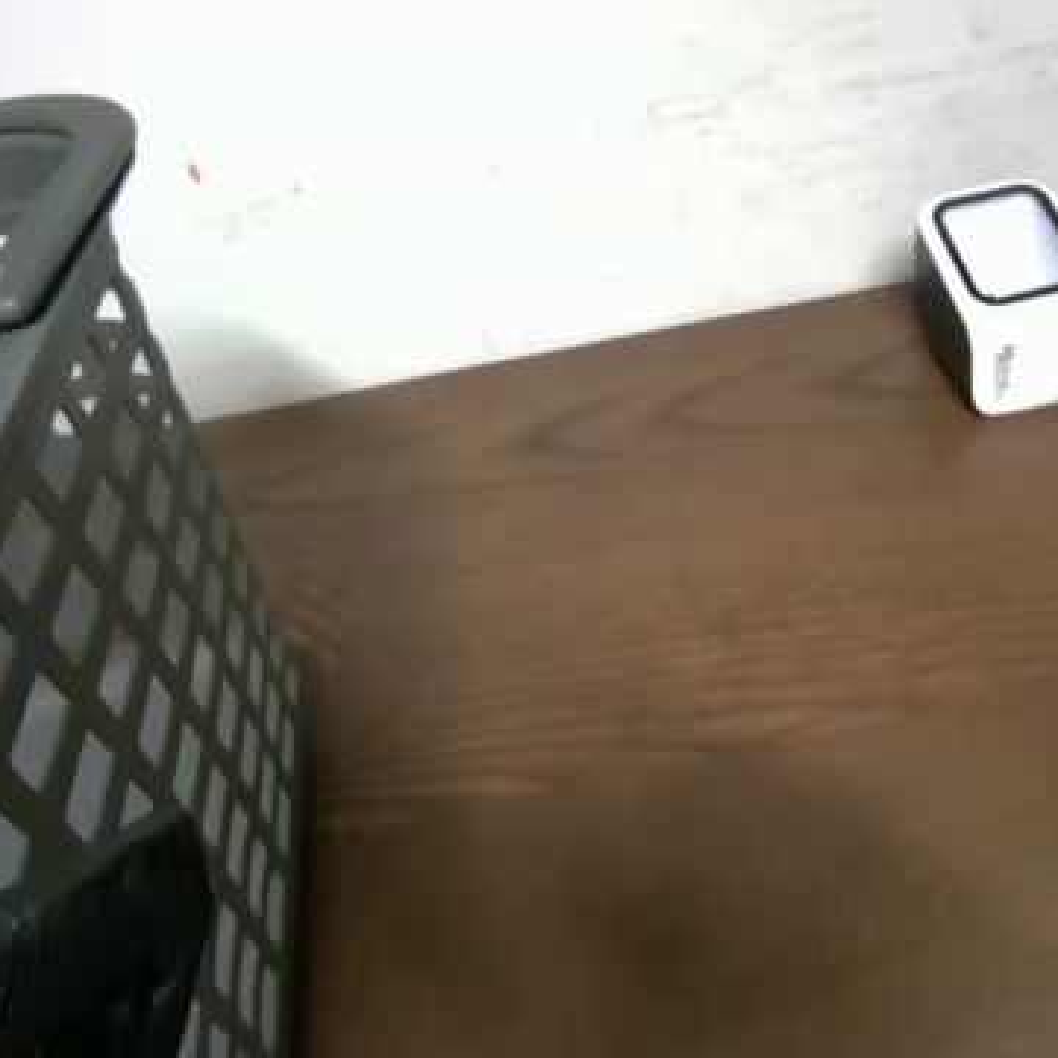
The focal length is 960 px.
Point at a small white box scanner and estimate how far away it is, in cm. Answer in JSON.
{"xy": [1015, 298], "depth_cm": 53.3}
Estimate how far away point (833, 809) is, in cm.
39.8
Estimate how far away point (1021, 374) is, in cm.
54.1
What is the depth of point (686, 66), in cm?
56.7
